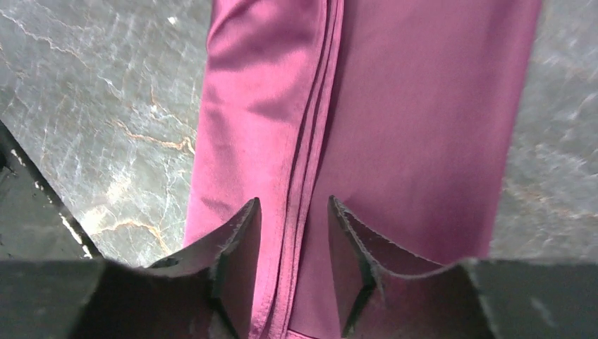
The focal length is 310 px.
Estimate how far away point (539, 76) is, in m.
0.143
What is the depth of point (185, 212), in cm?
20.1
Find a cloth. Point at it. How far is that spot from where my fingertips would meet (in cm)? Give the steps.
Where the fingertips would meet: at (294, 205), depth ≈ 15.0 cm
Cloth: at (362, 90), depth ≈ 16.2 cm
Ahead = object depth − fingertip depth = 16.2 − 15.0 = 1.2 cm
Right of the fingertips ≈ 3.6 cm
Down from the fingertips ≈ -6.0 cm
Total distance = √(ahead² + right² + down²) = √(1.2² + 3.6² + (-6.0)²) = 7.1 cm
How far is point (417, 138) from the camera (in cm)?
15.5
